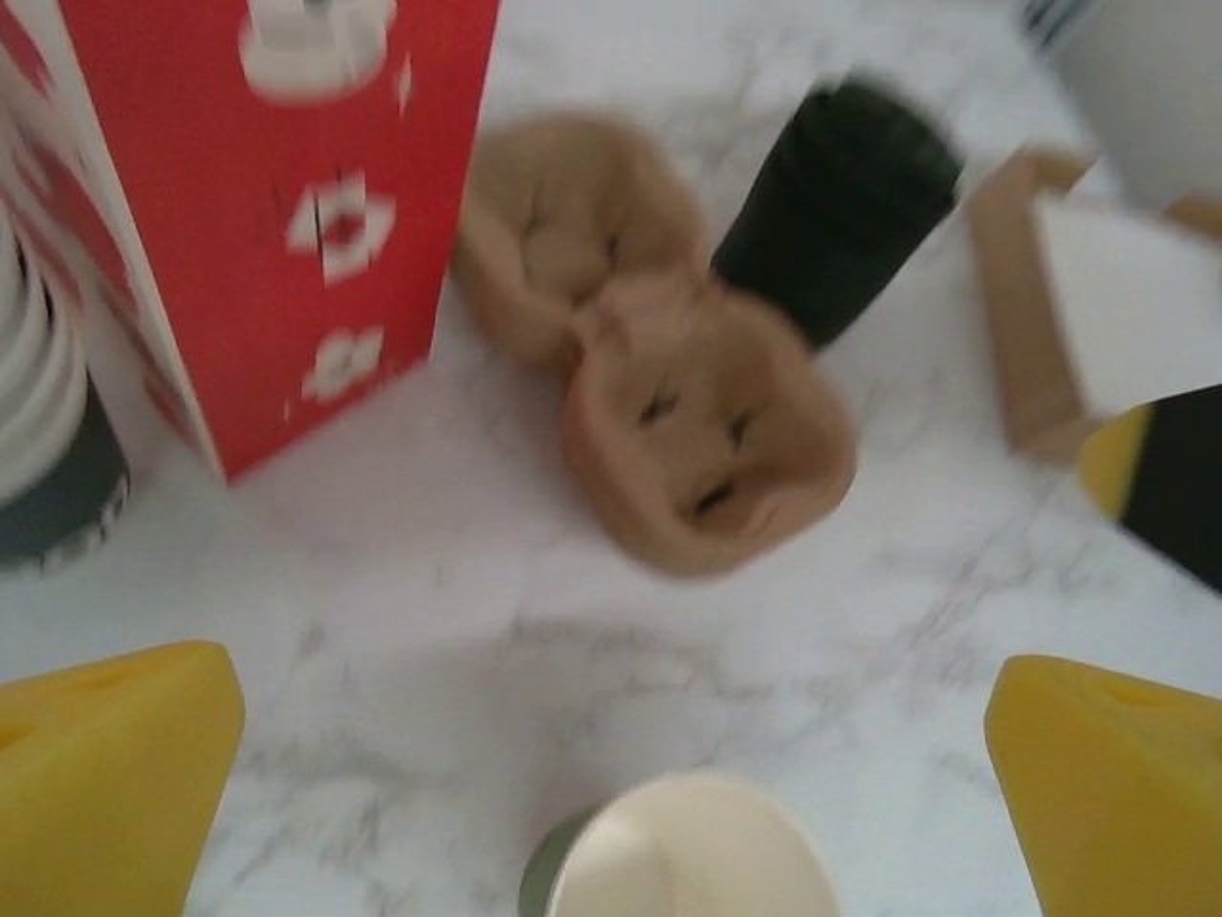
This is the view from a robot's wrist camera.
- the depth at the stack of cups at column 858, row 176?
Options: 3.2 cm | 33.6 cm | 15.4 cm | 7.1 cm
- 33.6 cm
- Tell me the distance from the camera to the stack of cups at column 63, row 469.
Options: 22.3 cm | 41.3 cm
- 22.3 cm
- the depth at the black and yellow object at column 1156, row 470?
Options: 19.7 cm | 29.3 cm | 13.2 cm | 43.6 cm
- 19.7 cm
